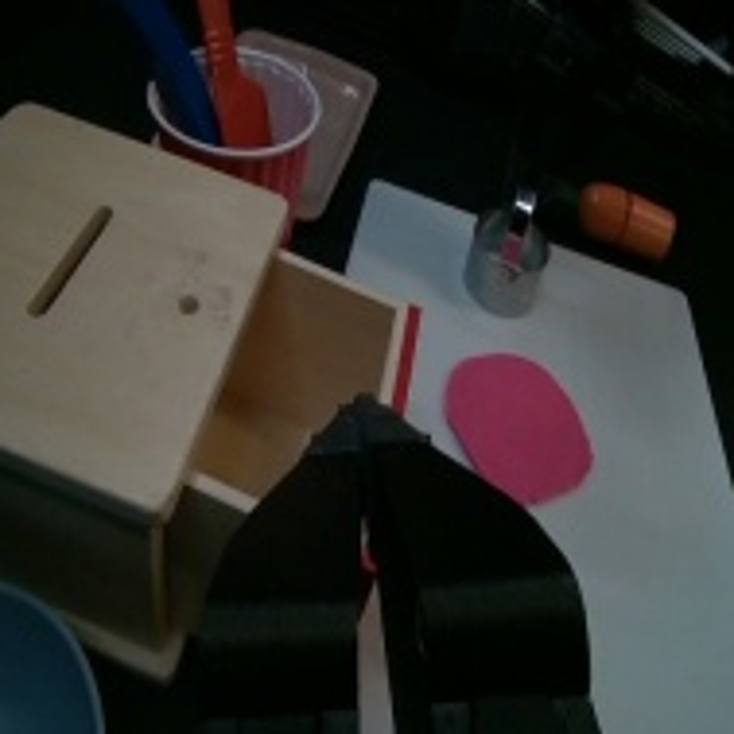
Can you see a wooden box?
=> Yes
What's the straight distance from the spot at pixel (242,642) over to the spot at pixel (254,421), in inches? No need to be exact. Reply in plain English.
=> Roughly 11in in a straight line.
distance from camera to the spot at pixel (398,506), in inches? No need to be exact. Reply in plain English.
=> Maybe 4in.
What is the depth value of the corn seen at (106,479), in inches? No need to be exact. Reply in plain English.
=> No corn in view, so I can't say.
